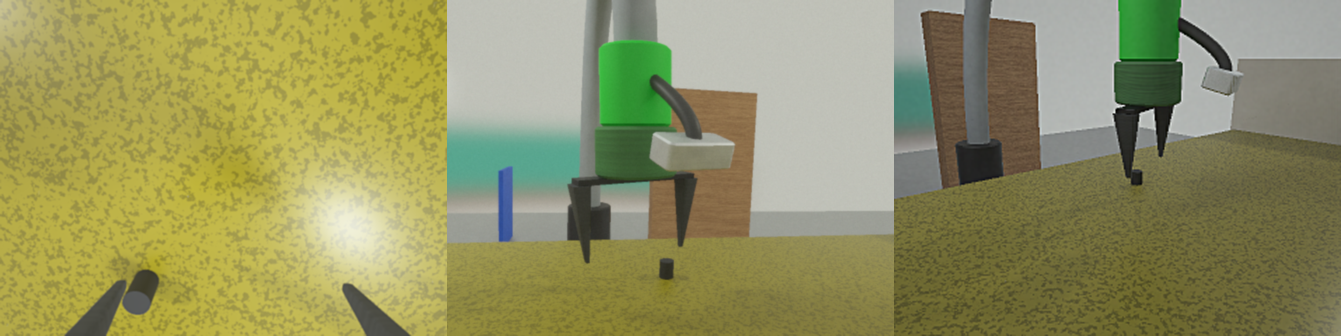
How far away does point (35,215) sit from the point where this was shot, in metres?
I'd estimate 0.165 m.
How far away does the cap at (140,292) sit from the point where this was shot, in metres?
I'd estimate 0.154 m.
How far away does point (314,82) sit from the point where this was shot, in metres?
I'd estimate 0.141 m.
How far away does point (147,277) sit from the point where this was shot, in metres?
I'd estimate 0.167 m.
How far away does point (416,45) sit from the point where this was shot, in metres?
I'd estimate 0.135 m.
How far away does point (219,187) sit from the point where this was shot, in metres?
I'd estimate 0.158 m.
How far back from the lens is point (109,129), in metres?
Depth: 0.150 m.
